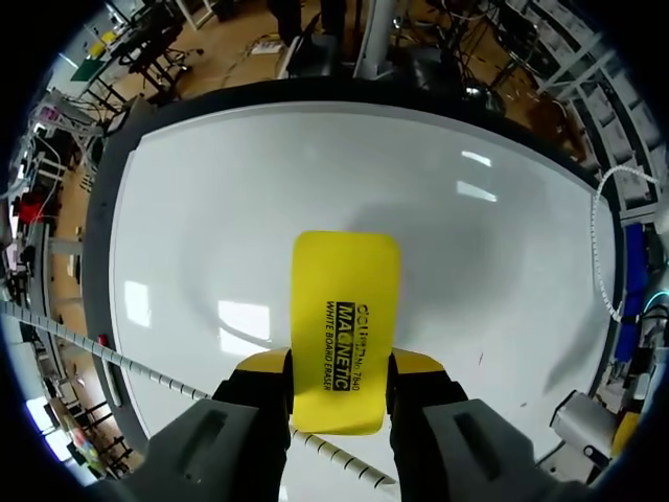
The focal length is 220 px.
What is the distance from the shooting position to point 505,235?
0.567 feet

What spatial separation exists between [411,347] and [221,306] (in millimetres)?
169

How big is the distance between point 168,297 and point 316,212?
17.2 centimetres

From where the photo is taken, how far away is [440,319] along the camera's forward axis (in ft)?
0.56

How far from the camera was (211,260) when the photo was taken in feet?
0.57

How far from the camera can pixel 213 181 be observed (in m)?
0.18

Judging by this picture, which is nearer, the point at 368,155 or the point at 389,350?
the point at 389,350

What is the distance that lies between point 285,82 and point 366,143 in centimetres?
12.6

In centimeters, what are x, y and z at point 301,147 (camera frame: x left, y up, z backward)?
(3.4, 9.6, -17.8)

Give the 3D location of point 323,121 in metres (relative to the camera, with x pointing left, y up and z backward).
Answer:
(0.016, 0.125, -0.178)

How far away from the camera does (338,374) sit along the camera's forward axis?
86mm

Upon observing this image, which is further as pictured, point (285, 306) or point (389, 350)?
point (285, 306)

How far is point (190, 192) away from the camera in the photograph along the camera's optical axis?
0.581 feet

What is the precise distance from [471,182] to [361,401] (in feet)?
0.66

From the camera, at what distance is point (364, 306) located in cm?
8.8

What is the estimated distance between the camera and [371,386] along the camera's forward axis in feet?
0.28

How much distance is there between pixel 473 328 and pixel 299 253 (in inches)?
6.85

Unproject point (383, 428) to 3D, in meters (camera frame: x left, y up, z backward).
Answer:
(-0.042, -0.167, -0.163)

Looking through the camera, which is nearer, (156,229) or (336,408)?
(336,408)

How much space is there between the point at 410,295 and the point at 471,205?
0.10 meters

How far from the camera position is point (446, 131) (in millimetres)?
177
